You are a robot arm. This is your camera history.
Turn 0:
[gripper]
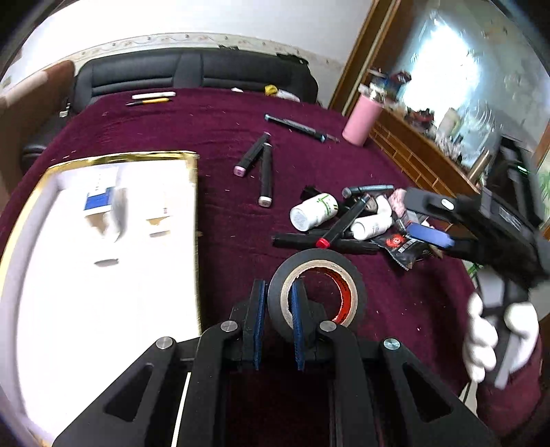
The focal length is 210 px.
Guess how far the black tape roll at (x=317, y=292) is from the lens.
20.2 cm
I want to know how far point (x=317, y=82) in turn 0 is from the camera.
144.8 cm
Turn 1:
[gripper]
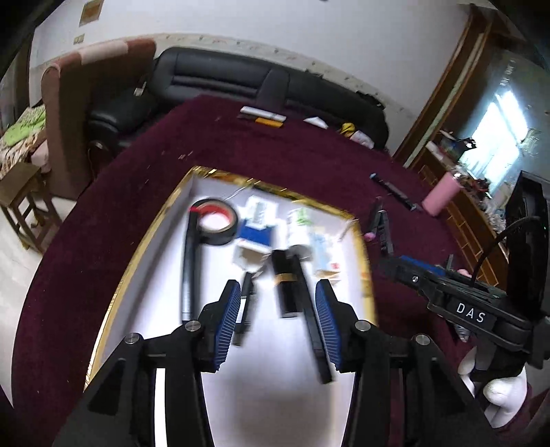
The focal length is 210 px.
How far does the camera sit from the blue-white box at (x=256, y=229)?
21.2 cm
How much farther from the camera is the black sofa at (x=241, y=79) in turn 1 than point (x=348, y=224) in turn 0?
82.8 cm
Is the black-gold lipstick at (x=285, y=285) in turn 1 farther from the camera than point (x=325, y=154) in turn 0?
no
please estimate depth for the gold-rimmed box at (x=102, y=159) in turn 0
18.5 cm
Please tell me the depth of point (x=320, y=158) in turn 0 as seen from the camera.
39.1 cm
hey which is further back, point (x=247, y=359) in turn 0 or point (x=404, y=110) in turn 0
point (x=404, y=110) in turn 0
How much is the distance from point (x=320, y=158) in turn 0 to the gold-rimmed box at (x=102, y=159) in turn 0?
37.1 cm
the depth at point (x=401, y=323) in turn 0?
20.2 cm
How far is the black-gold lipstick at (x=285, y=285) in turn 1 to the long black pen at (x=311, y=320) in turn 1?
4.3 cm
